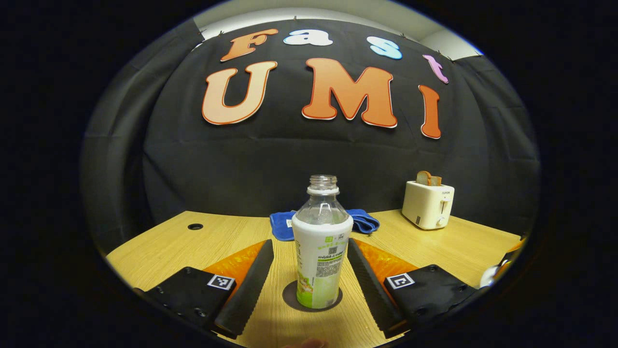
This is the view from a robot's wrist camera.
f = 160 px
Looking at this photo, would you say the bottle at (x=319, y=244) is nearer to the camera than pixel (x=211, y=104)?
Yes.
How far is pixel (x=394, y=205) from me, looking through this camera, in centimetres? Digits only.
57.3
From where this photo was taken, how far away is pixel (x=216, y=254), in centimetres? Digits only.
26.0
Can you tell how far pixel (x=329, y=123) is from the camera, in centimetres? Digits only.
46.9
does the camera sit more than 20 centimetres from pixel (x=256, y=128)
Yes.
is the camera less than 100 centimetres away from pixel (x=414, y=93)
Yes.
